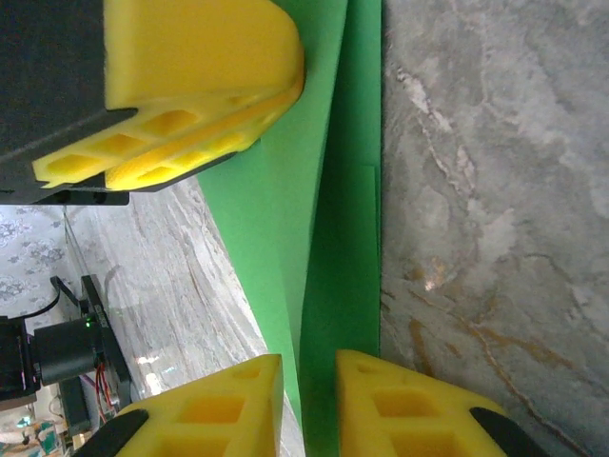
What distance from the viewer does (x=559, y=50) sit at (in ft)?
0.179

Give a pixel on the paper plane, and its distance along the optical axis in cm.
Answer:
(276, 219), 11.0 cm

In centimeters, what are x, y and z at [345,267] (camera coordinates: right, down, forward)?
(1.0, 0.9, 9.3)

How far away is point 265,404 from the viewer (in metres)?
0.067

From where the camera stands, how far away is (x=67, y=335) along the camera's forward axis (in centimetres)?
39.6

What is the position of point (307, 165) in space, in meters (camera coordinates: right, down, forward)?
(0.001, -0.016, 0.094)

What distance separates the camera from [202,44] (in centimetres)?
7.0

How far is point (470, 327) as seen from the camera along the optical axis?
0.234 feet

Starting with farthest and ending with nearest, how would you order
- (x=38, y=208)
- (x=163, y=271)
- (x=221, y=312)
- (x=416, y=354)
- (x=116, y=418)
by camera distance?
1. (x=38, y=208)
2. (x=163, y=271)
3. (x=221, y=312)
4. (x=416, y=354)
5. (x=116, y=418)

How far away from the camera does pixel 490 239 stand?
6.6cm

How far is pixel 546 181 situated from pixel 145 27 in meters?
0.071

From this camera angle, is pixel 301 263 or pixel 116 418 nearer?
pixel 116 418

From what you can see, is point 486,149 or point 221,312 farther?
point 221,312

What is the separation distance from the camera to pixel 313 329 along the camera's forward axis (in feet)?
0.335

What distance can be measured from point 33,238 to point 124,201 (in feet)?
2.044

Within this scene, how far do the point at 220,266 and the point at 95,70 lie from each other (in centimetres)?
10.4

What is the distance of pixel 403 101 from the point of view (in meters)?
0.077

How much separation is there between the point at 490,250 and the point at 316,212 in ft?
0.146
